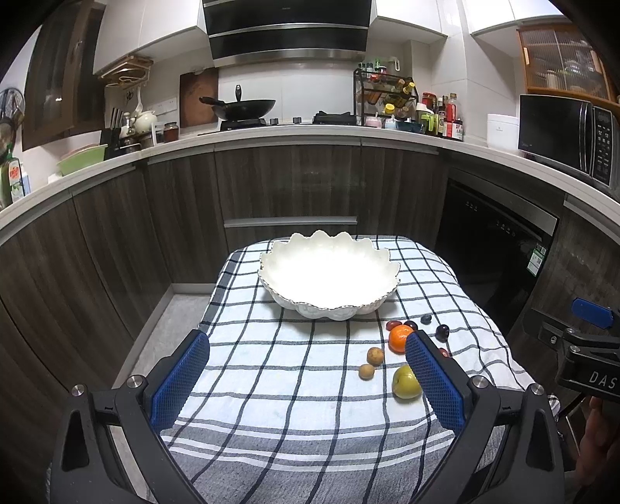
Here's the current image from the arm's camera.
Q: Please verify whether the lens is less than 2000 mm from point [321, 75]. Return a boolean.
A: true
Q: Find the distance between point [135, 334] and the camera. Measure in millimeters. Use a full sentence.
A: The depth at point [135, 334] is 793 mm.
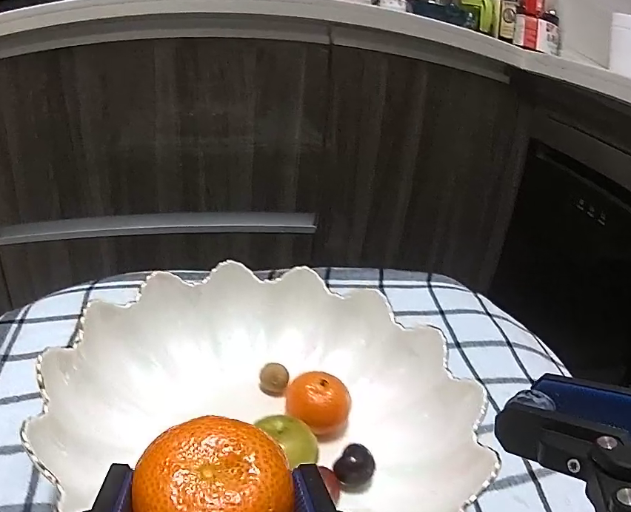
Q: Please verify whether the lens is less than 1000 mm from point [334, 276]. Return a boolean.
A: true
Q: Find the distance between point [76, 400] and the camera. Measure in millimeters. Use a full sentence.
A: The depth at point [76, 400] is 242 mm.
